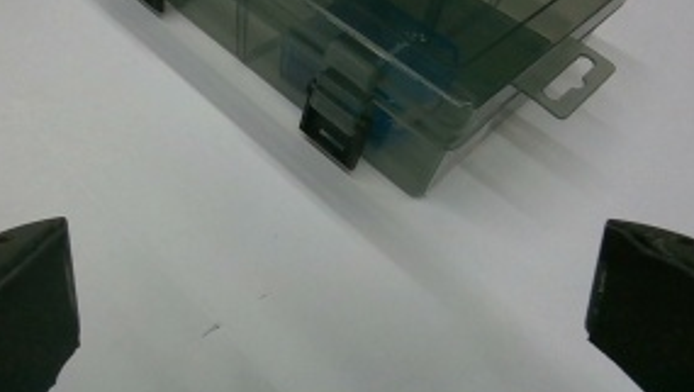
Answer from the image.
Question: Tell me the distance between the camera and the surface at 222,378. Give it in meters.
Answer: From the viewpoint of this photo, the surface at 222,378 is 0.151 m away.

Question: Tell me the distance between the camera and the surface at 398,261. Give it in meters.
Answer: From the viewpoint of this photo, the surface at 398,261 is 0.184 m away.

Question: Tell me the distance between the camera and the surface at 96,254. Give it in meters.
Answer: From the viewpoint of this photo, the surface at 96,254 is 0.165 m away.

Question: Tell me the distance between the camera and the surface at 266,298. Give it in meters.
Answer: From the viewpoint of this photo, the surface at 266,298 is 0.167 m away.

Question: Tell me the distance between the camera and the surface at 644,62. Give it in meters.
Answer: From the viewpoint of this photo, the surface at 644,62 is 0.272 m away.

